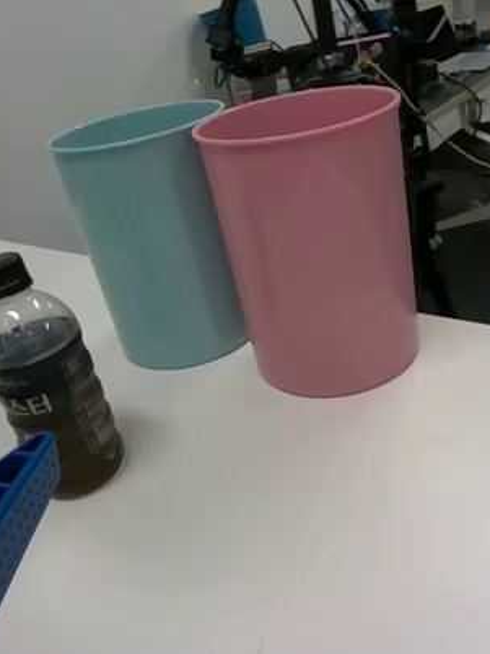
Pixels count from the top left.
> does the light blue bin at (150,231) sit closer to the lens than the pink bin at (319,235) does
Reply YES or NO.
NO.
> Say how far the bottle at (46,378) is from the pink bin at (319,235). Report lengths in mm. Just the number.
212
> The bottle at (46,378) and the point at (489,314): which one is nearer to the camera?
bottle at (46,378)
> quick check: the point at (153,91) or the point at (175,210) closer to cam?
point at (175,210)
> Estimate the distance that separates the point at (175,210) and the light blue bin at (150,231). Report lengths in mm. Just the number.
28
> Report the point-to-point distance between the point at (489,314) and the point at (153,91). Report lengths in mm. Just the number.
1308
